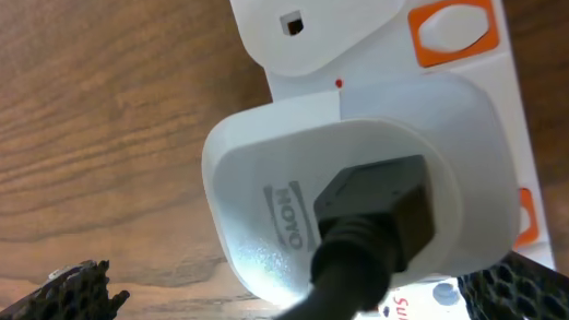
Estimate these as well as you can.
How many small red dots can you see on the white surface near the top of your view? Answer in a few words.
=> Just one dot.
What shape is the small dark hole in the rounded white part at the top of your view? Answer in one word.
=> Square
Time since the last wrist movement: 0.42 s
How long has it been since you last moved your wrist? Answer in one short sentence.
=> It has been 0.42 s since my last wrist movement.
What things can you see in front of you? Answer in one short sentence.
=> I see a white power strip with orange parts, a white adapter, a black object in front of it and a brown wooden surface.
Say the depth of the white adapter at <260, 187>.
=> 0.080 m.
